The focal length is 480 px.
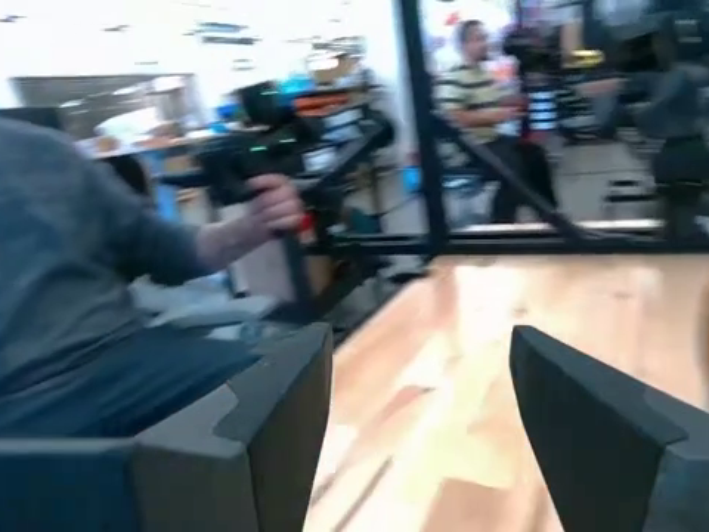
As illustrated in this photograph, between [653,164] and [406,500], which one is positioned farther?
[653,164]

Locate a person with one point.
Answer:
(45, 251)

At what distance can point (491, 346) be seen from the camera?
496 millimetres

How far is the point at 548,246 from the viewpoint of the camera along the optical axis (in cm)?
72.8

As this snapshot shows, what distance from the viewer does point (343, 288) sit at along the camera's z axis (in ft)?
7.59

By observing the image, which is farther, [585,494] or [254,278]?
[254,278]

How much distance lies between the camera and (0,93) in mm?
3346

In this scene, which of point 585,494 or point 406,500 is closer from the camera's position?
point 585,494

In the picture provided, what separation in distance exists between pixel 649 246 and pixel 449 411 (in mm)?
443

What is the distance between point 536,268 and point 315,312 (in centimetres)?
152.3

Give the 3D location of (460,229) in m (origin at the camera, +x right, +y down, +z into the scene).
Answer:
(0.183, -0.063, 0.823)

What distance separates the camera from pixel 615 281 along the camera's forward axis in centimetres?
58.9

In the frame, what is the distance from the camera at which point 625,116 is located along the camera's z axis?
49.1 cm

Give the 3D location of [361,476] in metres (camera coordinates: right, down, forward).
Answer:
(0.005, 0.154, 0.352)

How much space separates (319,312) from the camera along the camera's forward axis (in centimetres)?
214.9

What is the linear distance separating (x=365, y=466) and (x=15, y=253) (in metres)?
0.54

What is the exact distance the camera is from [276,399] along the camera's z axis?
2.73 inches

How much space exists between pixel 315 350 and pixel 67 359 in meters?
0.69
